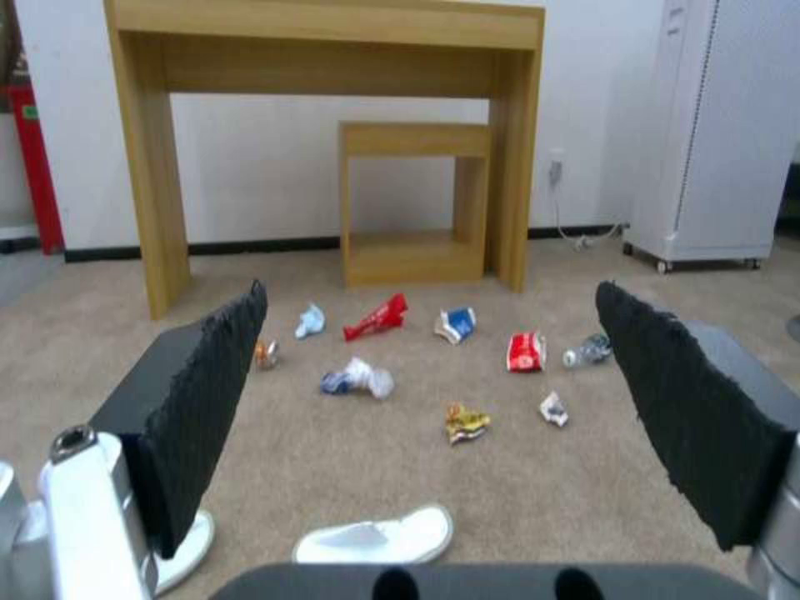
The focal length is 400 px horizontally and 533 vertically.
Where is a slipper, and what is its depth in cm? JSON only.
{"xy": [415, 538], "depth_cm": 64.0}
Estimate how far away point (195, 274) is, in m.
1.694
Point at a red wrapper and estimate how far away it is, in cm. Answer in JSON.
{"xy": [387, 317], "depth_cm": 127.7}
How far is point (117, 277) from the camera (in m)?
1.657
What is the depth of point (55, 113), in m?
1.662
